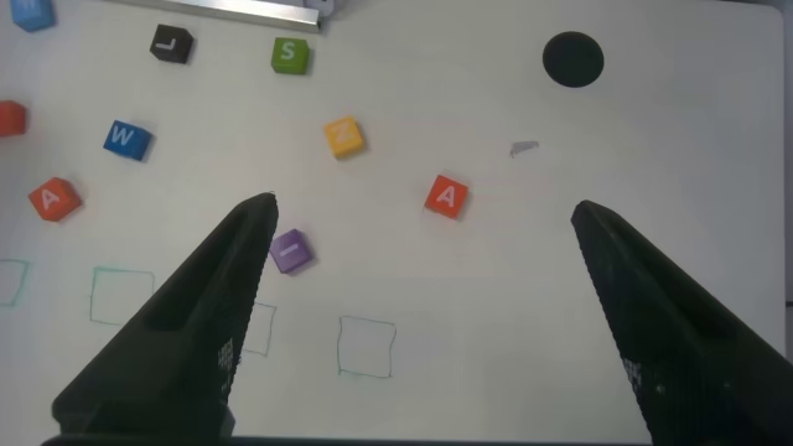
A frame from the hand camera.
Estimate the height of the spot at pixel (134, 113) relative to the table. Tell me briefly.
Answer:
It's 0.0 in up.
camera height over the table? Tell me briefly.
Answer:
It's 14.4 in up.
